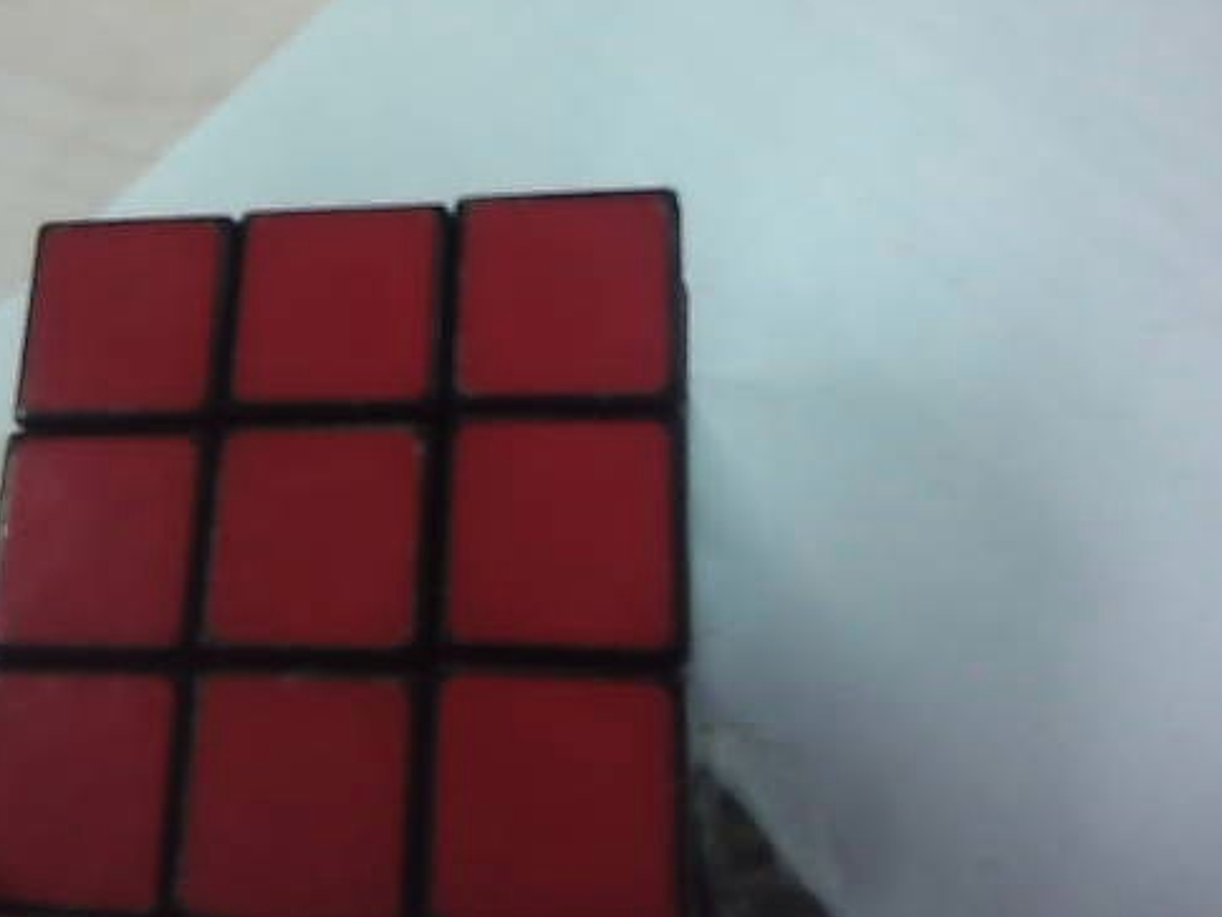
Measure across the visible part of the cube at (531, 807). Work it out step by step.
Actual span ≈ 1.8 cm
Edges: (433, 804), (683, 812)
Span in the image = √((683 - 433)² + (812 - 804)²) = 250 px
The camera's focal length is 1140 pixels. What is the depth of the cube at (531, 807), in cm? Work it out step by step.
Distance from the camera = focal length · actual span / span in the image = 1140 · 1.8 / 250 = 8.2 cm
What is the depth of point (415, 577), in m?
0.088
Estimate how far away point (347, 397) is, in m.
0.093
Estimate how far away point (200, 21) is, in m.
0.193
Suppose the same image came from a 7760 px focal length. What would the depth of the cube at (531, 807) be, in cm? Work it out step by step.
Distance from the camera = focal length · actual span / span in the image = 7760 · 1.8 / 250 = 55.9 cm
